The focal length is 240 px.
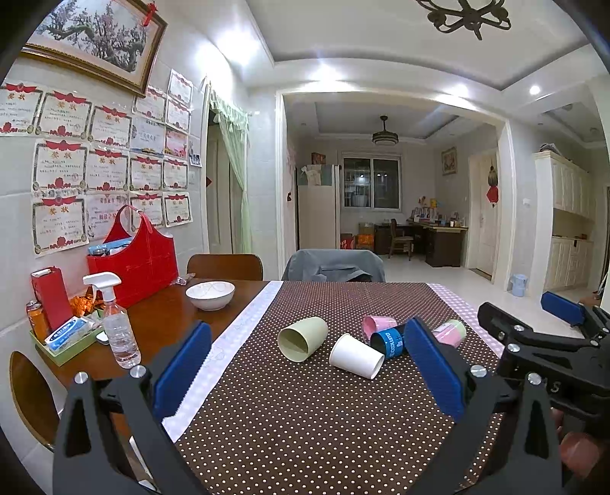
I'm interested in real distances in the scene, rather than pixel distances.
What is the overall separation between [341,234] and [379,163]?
6.097 ft

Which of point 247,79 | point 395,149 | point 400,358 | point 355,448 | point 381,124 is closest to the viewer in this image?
point 355,448

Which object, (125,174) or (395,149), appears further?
(395,149)

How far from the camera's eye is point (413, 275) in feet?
10.767

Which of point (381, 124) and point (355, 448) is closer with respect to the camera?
point (355, 448)

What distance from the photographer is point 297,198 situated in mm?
4042

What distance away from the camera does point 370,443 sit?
0.238 m

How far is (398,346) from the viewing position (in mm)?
420

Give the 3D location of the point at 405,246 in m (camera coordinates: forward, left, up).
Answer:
(4.523, -2.026, 0.173)

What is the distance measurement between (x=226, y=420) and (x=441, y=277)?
3.574m

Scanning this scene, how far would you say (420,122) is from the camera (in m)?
3.402

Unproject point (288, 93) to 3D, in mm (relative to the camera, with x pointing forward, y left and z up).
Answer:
(2236, 215, 1873)

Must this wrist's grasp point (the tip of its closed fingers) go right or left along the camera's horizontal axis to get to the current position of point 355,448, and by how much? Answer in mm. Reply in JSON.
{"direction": "right", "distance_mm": 67}

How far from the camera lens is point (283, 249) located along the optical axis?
263.7cm

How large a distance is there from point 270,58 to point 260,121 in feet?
2.652

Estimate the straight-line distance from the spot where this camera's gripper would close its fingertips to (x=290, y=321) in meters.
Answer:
0.520

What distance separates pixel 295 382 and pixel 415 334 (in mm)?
353

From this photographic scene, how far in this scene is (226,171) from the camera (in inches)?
92.19

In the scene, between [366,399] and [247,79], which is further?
[247,79]

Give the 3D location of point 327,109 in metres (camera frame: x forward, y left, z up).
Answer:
(3.282, -0.336, 2.382)

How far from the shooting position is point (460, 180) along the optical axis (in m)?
3.573

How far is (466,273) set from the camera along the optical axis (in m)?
3.255

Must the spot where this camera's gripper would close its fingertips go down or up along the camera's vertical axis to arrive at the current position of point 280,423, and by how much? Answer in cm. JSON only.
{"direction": "down", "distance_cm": 21.9}

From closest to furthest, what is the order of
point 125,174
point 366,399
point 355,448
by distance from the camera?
point 355,448
point 366,399
point 125,174

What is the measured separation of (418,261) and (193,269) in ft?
13.232

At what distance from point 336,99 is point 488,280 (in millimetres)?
3398

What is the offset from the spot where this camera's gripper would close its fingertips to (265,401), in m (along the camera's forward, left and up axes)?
(0.204, 0.068, -0.210)
